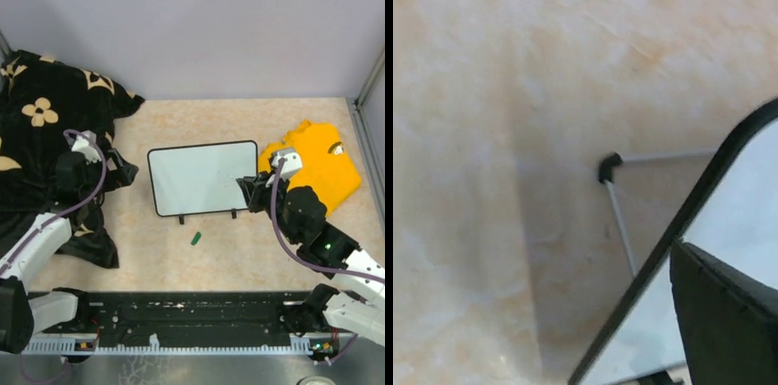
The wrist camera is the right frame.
Query: In three-dimensional space, how far apart are the point at (739,131) and the point at (496,294)? [cm]
Result: Roughly 18.9 centimetres.
Query: In three-dimensional space, how far apart are the point at (531,202) and the point at (486,320)? [cm]
Result: Roughly 8.1 centimetres.
Query: In three-dimensional space, how far apart are the point at (673,330) and the point at (670,11)? [cm]
Result: Roughly 28.0 centimetres.
Query: From the camera, how far is the point at (673,330)? [cm]
Result: Roughly 27.1 centimetres.
